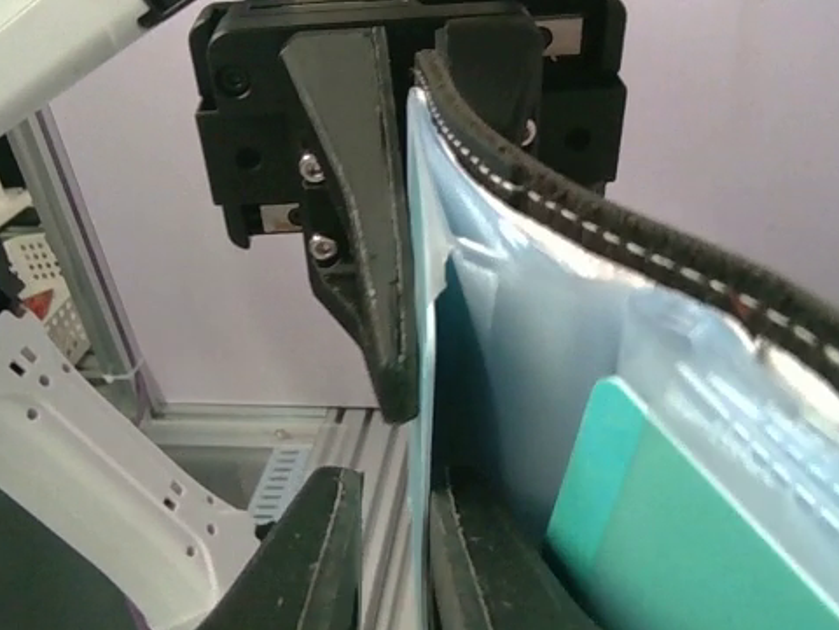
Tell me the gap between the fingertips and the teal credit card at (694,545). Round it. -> The teal credit card at (694,545) is 4 cm away.
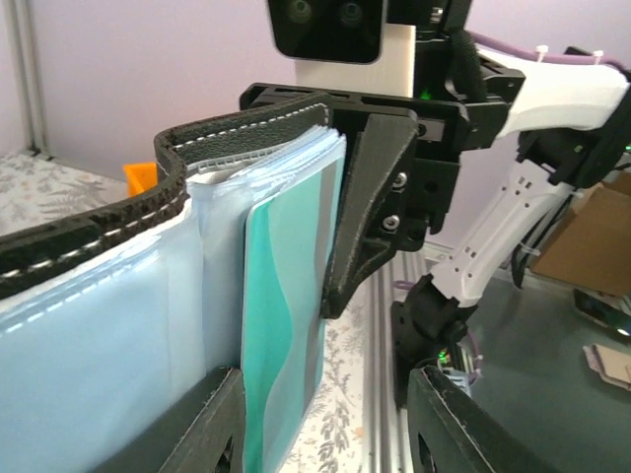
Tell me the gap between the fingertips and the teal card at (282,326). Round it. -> The teal card at (282,326) is 2 cm away.
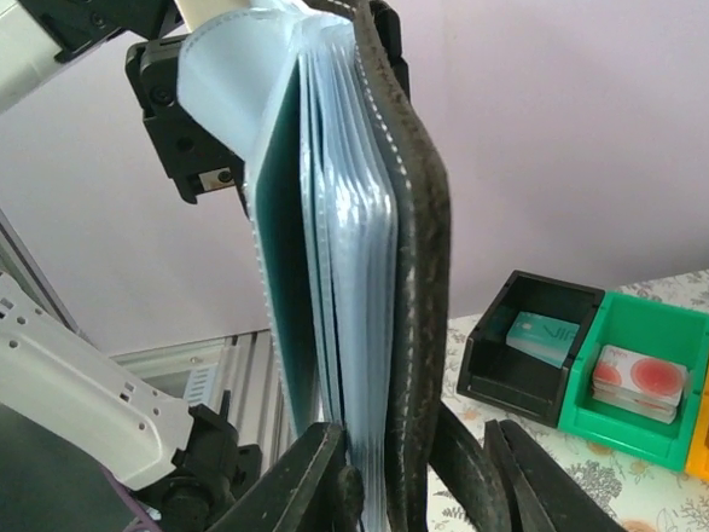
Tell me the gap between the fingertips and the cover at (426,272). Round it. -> The cover at (426,272) is 4 cm away.
